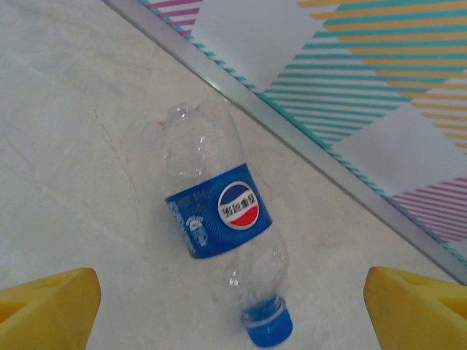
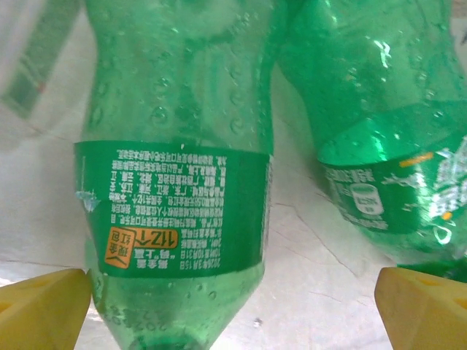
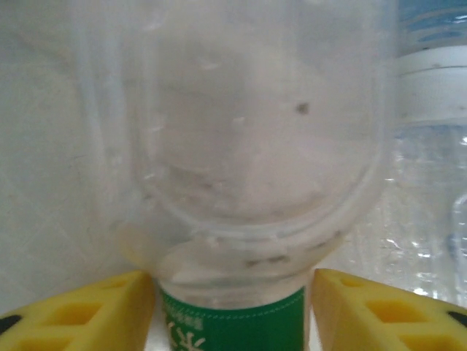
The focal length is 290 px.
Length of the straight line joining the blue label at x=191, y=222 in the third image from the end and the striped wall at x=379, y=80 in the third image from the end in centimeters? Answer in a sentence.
I get 17 cm.
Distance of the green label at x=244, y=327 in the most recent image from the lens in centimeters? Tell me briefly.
7 cm.
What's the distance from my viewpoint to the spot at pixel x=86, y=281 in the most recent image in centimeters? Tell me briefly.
About 9 cm from the camera.
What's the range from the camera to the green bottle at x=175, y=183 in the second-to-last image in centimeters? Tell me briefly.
7 cm or so.
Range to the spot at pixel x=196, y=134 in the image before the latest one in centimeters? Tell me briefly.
About 7 cm from the camera.
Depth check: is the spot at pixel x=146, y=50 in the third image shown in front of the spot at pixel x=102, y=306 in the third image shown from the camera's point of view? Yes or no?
no
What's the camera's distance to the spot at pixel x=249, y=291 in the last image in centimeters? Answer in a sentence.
That's 7 cm.
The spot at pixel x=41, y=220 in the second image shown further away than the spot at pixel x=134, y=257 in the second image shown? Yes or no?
yes
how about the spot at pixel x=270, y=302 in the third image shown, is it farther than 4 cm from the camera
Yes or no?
yes
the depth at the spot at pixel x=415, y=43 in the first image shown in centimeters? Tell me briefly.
Looks like 18 cm.
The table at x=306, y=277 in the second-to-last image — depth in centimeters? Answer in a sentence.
It's about 15 cm away.
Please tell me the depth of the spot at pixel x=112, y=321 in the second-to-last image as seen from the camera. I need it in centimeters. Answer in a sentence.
I'd estimate 8 cm.
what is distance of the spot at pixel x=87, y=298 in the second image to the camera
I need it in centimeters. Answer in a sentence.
The depth is 9 cm.
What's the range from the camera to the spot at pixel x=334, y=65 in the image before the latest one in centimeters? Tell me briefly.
Roughly 10 cm from the viewpoint.
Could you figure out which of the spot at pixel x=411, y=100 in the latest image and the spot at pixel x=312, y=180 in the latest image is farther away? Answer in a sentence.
It would be the spot at pixel x=312, y=180 in the latest image.
